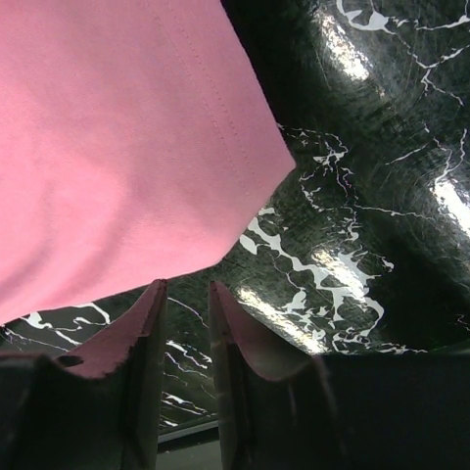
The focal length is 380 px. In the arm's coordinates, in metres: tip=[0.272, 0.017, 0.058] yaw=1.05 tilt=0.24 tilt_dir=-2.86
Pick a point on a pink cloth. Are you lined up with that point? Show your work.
Pink cloth: at (50, 157)
Going straight down, the gripper lands at: (201, 226)
Gap right in the image ≈ -0.071 m
Gap up in the image ≈ 0.026 m
Image right, in the arm's axes = (cos(yaw), sin(yaw)) = (cos(1.05), sin(1.05)) = (0.498, 0.867)
Image up, in the arm's axes = (-sin(yaw), cos(yaw)) = (-0.867, 0.498)
Move = gap right · image right + gap up · image up = -0.071 · (0.498, 0.867) + 0.026 · (-0.867, 0.498) = (-0.058, -0.049) m
New position = tip + move = (0.272, 0.017) + (-0.058, -0.049) = (0.214, -0.032) m
Length of the move = √((-0.058)² + (-0.049)²) = 0.076 m
Lined up (within 0.02 m)? 0.076 ≥ 0.02, so no
